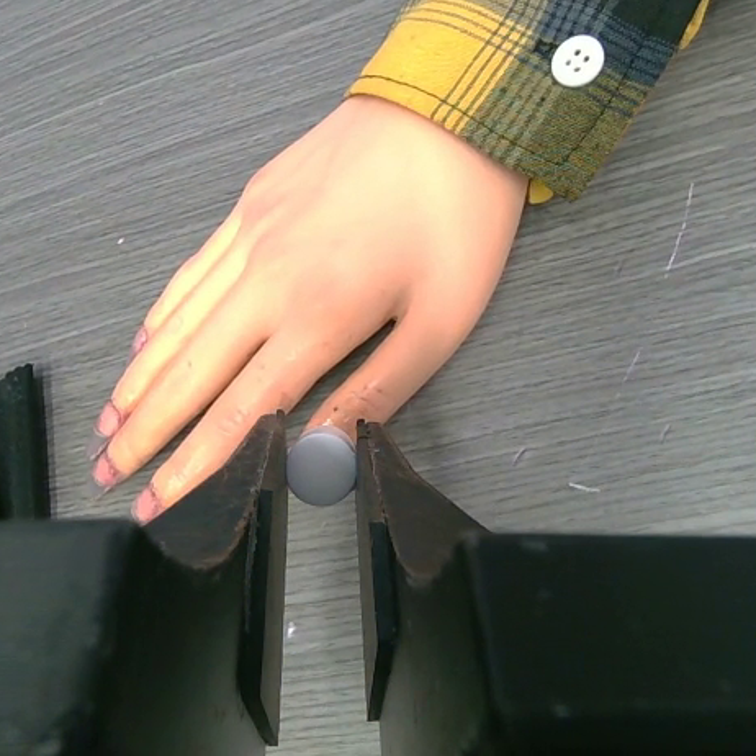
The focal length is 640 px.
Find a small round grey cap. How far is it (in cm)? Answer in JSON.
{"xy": [321, 467], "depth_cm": 13.2}
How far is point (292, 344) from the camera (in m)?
0.180
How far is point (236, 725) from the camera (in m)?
0.070
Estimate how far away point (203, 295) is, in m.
0.200
